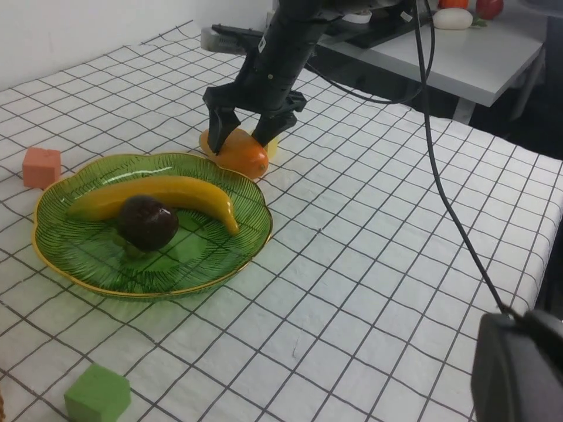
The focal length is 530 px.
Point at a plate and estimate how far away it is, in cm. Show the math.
Pixel: (203, 255)
Edges: (33, 230), (272, 222)
Apparent span = √((272 − 33)² + (230 − 222)²) = 239 px
Physical span ≈ 25.1 cm
Depth = focal length × physical span / apparent span = 530 × 25.1 / 239 = 55.7 cm
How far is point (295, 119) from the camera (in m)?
0.703
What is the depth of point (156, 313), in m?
0.534
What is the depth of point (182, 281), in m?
0.559
